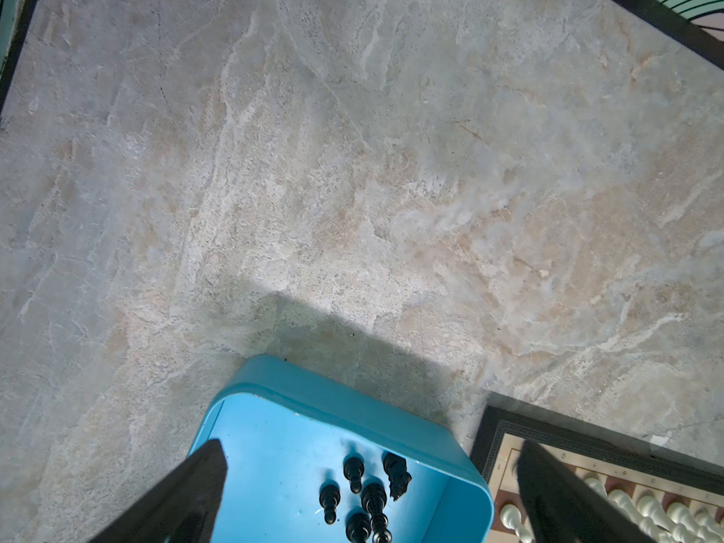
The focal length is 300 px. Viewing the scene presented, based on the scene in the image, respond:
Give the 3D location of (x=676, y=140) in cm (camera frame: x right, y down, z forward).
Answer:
(27.1, -10.6, 25.7)

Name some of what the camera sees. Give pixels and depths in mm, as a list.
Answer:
- blue tray (342, 399): 204 mm

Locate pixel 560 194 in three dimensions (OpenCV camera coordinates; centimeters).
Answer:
(16.3, -5.9, 24.6)

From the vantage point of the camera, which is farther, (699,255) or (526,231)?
(699,255)

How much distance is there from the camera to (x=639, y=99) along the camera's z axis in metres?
0.252

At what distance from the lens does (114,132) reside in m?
0.206

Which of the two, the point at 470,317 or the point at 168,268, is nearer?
the point at 168,268

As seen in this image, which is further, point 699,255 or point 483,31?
point 699,255

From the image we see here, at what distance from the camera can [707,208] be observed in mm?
264

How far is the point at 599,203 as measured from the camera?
251 mm

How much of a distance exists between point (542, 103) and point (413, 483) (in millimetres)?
300

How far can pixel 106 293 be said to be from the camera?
0.686 ft

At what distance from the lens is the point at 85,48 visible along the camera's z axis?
0.203 meters

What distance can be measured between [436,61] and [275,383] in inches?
9.44

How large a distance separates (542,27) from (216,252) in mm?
294

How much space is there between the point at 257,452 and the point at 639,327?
33.1 centimetres

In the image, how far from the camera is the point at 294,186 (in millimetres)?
221

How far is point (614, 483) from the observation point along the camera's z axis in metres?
0.245
